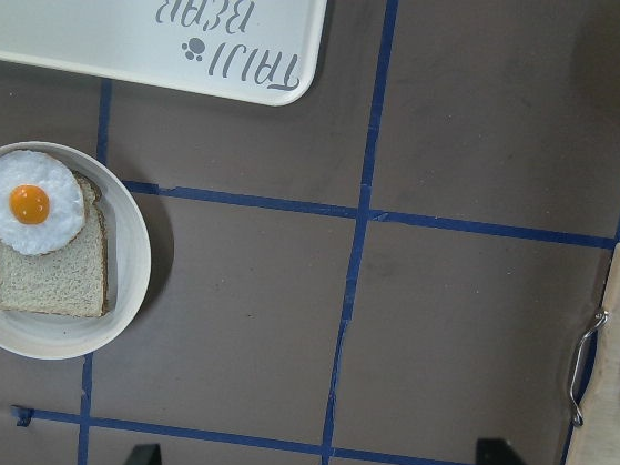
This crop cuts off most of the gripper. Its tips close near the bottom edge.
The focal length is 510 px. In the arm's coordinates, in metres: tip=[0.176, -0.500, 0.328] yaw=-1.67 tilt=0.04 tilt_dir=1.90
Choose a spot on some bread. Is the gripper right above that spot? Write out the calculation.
Bread: at (61, 282)
Where the gripper would land: (305, 288)
Offset right in the picture ≈ -0.228 m
Offset up in the picture ≈ 0.010 m
Picture right, in the arm's axes = (cos(yaw), sin(yaw)) = (cos(-1.67), sin(-1.67)) = (-0.099, -0.995)
Picture up, in the arm's axes = (-sin(yaw), cos(yaw)) = (0.995, -0.099)
Move = offset right × picture right + offset up × picture up = -0.228 × (-0.099, -0.995) + 0.010 × (0.995, -0.099) = (0.033, 0.226) m
Target = tip + move = (0.176, -0.500) + (0.033, 0.226) = (0.209, -0.274) m
Distance to move = √(0.033² + 0.226²) = 0.228 m
Lined up (within 0.02 m)? 0.228 ≥ 0.02, so no
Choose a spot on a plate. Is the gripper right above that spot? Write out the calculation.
Plate: at (34, 335)
Where the gripper would land: (305, 288)
Offset right in the picture ≈ -0.264 m
Offset up in the picture ≈ -0.043 m
Picture right, in the arm's axes = (cos(yaw), sin(yaw)) = (cos(-1.67), sin(-1.67)) = (-0.099, -0.995)
Picture up, in the arm's axes = (-sin(yaw), cos(yaw)) = (0.995, -0.099)
Move = offset right × picture right + offset up × picture up = -0.264 × (-0.099, -0.995) + (-0.043) × (0.995, -0.099) = (-0.017, 0.267) m
Target = tip + move = (0.176, -0.500) + (-0.017, 0.267) = (0.159, -0.233) m
Distance to move = √((-0.017)² + 0.267²) = 0.268 m
Lined up (within 0.02 m)? 0.268 ≥ 0.02, so no
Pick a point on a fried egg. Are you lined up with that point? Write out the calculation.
Fried egg: at (34, 210)
Where the gripper would land: (305, 288)
Offset right in the picture ≈ -0.240 m
Offset up in the picture ≈ 0.078 m
Picture right, in the arm's axes = (cos(yaw), sin(yaw)) = (cos(-1.67), sin(-1.67)) = (-0.099, -0.995)
Picture up, in the arm's axes = (-sin(yaw), cos(yaw)) = (0.995, -0.099)
Move = offset right × picture right + offset up × picture up = -0.240 × (-0.099, -0.995) + 0.078 × (0.995, -0.099) = (0.101, 0.231) m
Target = tip + move = (0.176, -0.500) + (0.101, 0.231) = (0.277, -0.269) m
Distance to move = √(0.101² + 0.231²) = 0.252 m
Lined up (within 0.02 m)? 0.252 ≥ 0.02, so no
